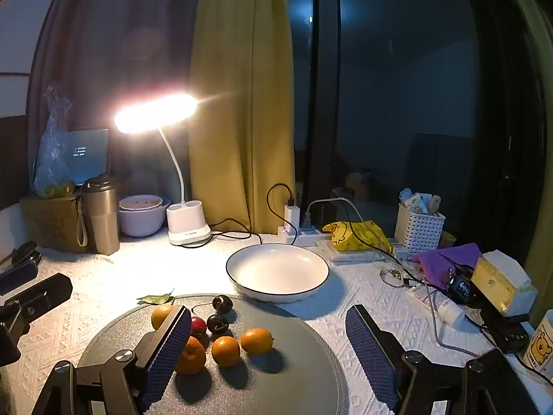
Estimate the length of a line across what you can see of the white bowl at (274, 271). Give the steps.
Physical size ≈ 17.3 cm
Opposite edges: (227, 272), (329, 272)
Size in pixels = 329 − 227 = 102 px
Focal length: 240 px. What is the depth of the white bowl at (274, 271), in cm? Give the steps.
Depth = focal length × physical size ÷ size in pixels = 240 × 17.3 ÷ 102 = 40.7 cm
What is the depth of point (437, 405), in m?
0.176
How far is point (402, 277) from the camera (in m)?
0.417
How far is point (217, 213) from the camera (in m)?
0.606
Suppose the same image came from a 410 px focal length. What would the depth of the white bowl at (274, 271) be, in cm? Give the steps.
Depth = focal length × physical size ÷ size in pixels = 410 × 17.3 ÷ 102 = 69.5 cm
